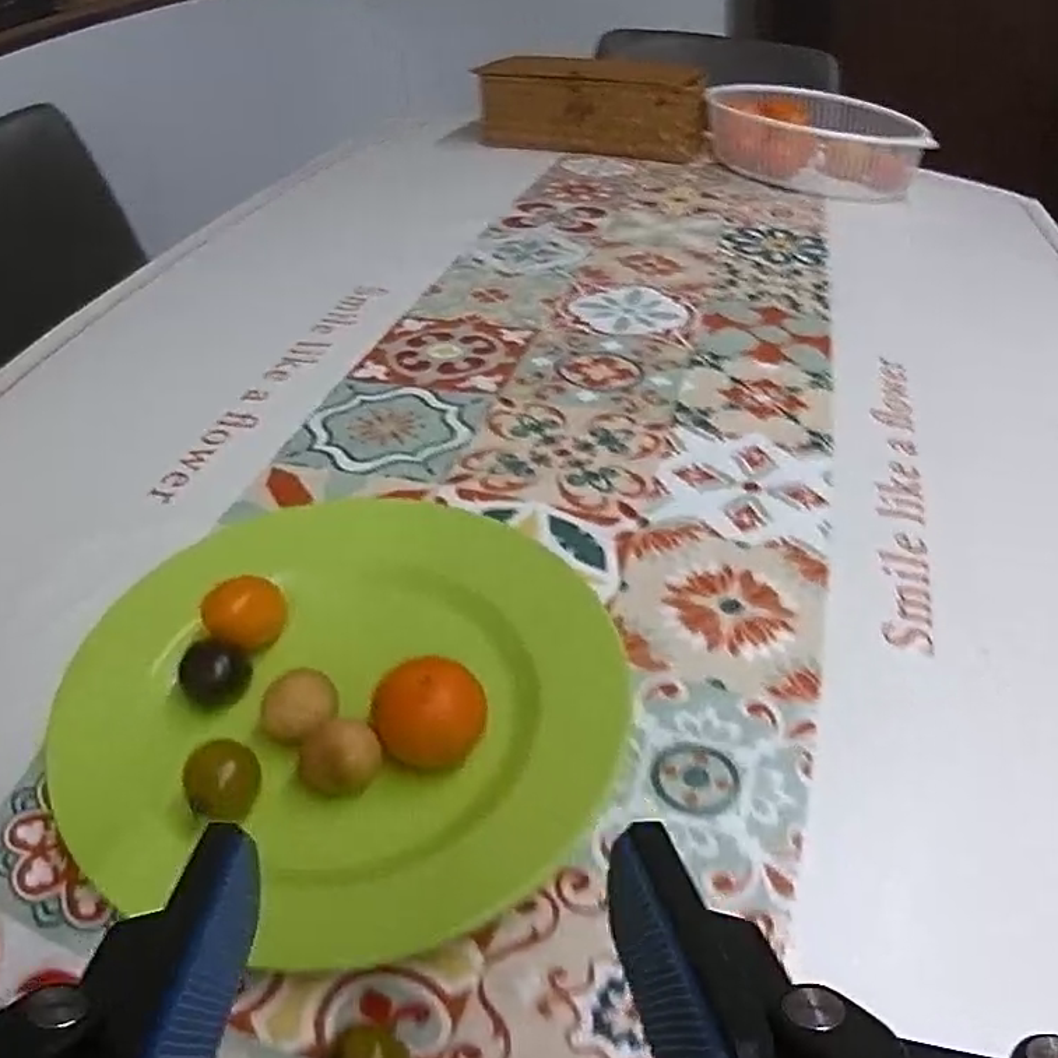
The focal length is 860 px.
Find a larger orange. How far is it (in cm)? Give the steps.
Position in the image: (432, 709)
Edges: (371, 712), (487, 712)
Apparent size = 487 − 371 = 116 px
Physical size ≈ 3.9 cm
Distance from the camera = focal length × physical size ÷ apparent size = 860 × 3.9 ÷ 116 = 28.9 cm
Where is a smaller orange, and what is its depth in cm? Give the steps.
Position in the image: (246, 608)
Edges: (206, 594), (284, 627)
Apparent size = √((284 − 206)² + (627 − 594)²) = 85 px
Physical size ≈ 3.4 cm
Distance from the camera = focal length × physical size ÷ apparent size = 860 × 3.4 ÷ 85 = 34.4 cm
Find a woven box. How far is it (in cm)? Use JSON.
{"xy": [541, 104], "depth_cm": 85.0}
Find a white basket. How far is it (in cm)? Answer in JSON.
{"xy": [851, 147], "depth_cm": 72.1}
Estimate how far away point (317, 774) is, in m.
0.287
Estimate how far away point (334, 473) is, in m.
0.444
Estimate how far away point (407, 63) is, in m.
1.693
